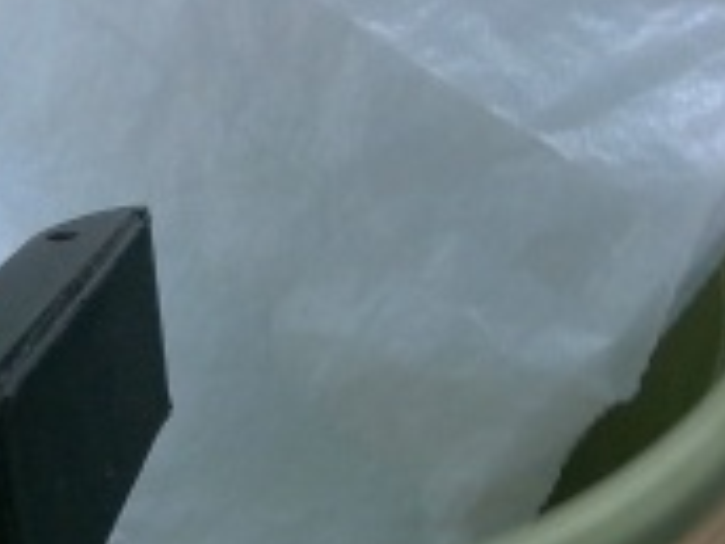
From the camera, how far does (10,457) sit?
2.82 inches

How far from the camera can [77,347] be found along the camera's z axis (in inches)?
3.36

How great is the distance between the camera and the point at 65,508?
8.2 centimetres

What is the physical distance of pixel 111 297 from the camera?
93 millimetres
